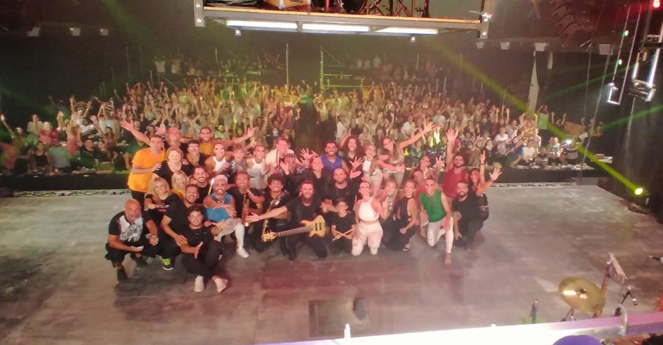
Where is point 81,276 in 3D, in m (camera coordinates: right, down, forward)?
(-3.06, 1.28, 5.05)

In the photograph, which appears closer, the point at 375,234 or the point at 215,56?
the point at 375,234

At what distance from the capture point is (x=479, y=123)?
847 cm

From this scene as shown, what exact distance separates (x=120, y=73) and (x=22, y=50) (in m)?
1.65

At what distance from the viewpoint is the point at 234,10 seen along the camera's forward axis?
12.3 ft

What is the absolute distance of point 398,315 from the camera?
176 inches

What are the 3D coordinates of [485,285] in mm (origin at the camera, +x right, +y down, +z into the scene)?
(1882, 1385, 5027)

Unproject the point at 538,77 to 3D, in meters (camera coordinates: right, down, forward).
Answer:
(4.28, -1.96, 8.48)

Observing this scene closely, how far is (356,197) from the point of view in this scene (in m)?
6.12

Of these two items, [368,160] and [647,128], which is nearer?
[368,160]

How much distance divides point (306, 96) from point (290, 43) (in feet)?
3.34

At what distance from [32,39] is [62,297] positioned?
5.04 meters

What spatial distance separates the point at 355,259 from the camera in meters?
5.55

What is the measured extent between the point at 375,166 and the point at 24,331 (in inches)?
180

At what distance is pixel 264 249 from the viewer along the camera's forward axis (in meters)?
5.71

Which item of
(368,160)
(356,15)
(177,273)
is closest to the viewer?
(356,15)

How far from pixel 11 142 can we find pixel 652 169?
1178 centimetres

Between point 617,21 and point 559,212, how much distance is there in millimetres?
3782

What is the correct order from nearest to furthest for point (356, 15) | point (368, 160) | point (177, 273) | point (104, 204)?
point (356, 15) < point (177, 273) < point (368, 160) < point (104, 204)

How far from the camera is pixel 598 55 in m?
8.36

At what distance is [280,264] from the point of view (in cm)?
541

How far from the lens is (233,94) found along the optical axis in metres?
7.72

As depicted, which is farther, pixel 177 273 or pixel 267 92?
pixel 267 92
